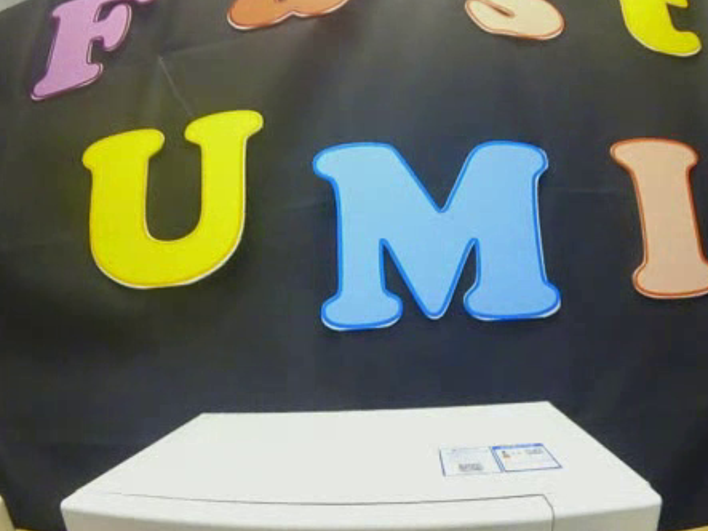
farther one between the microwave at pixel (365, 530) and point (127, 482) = point (127, 482)
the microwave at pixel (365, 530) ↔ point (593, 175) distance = 26.5 inches
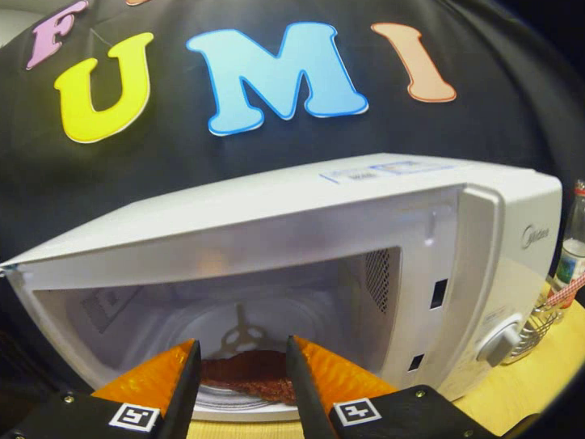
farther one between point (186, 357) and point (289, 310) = point (289, 310)
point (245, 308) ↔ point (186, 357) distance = 9.1 inches
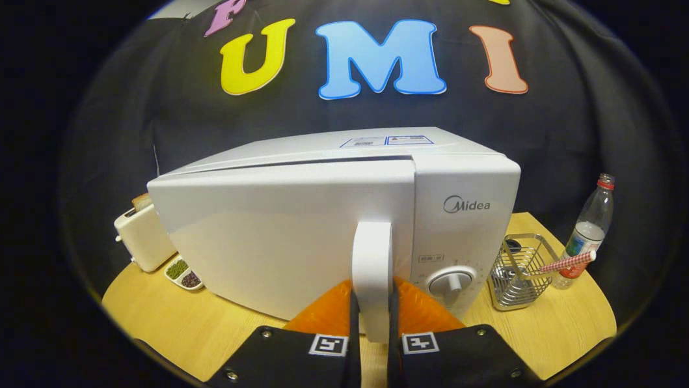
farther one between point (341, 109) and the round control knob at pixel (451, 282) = point (341, 109)
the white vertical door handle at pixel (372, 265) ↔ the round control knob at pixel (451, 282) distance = 2.7 inches
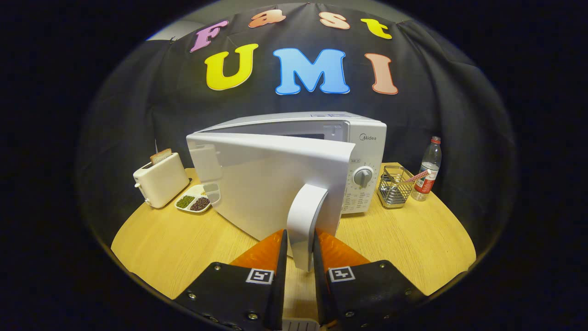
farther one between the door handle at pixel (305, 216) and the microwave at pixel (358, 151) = the microwave
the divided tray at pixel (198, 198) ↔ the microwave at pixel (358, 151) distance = 19.5 inches
